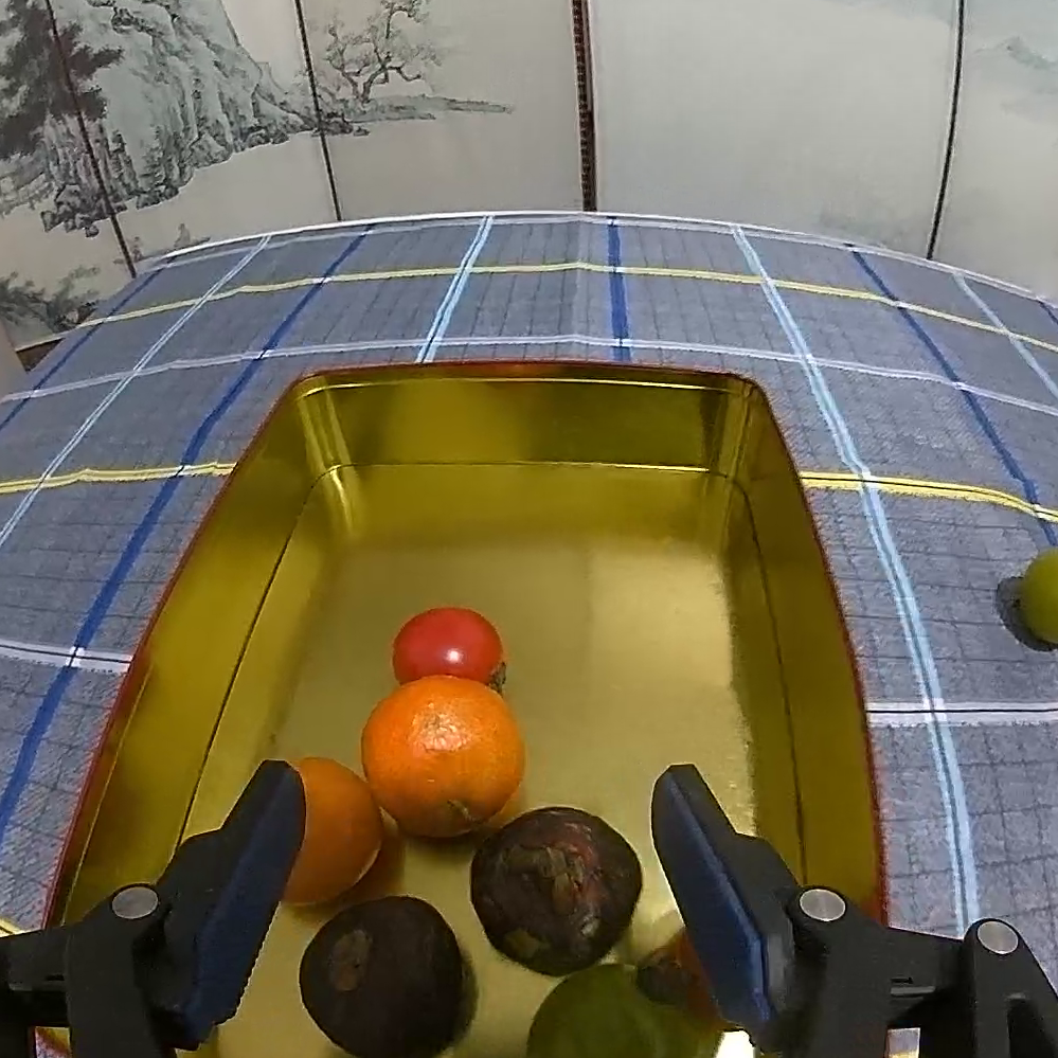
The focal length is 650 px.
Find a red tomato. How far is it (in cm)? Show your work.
Position in the image: (451, 642)
Edge pixels: (394, 642), (502, 650)
Size in pixels = sqrt((502 - 394)^2 + (650 - 642)^2) = 108 px
Real size: about 3.0 cm
Distance = focal length * real size / size in pixels = 650 * 3.0 / 108 = 18.1 cm
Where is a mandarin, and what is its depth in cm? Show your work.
Position in the image: (440, 747)
Edge pixels: (407, 683), (478, 825)
Size in pixels = sqrt((478 - 407)^2 + (825 - 683)^2) = 159 px
Real size: about 3.8 cm
Distance = focal length * real size / size in pixels = 650 * 3.8 / 159 = 15.5 cm
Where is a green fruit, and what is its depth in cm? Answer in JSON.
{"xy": [610, 1053], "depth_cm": 10.2}
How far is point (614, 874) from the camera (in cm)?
13.6
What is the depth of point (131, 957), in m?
0.060
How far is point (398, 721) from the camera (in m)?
0.149
